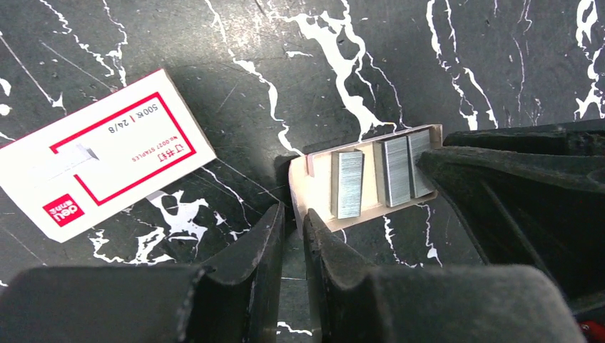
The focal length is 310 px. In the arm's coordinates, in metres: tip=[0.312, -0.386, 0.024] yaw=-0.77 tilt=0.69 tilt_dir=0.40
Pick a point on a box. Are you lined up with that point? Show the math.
Box: pixel (97, 160)
Where the gripper would land if it went straight down: (291, 210)
Error right in the picture ~ -0.077 m
Error up in the picture ~ 0.031 m
Picture right, in the arm's axes = (cos(yaw), sin(yaw)) = (cos(-0.77), sin(-0.77)) = (0.718, -0.696)
Picture up, in the arm's axes = (-sin(yaw), cos(yaw)) = (0.696, 0.718)
Move = error right * picture right + error up * picture up = -0.077 * (0.718, -0.696) + 0.031 * (0.696, 0.718) = (-0.034, 0.076) m
New position = tip + move = (0.312, -0.386) + (-0.034, 0.076) = (0.278, -0.310) m
Length of the move = sqrt((-0.034)**2 + 0.076**2) = 0.083 m
Lined up (within 0.02 m)? 0.083 >= 0.02, so no
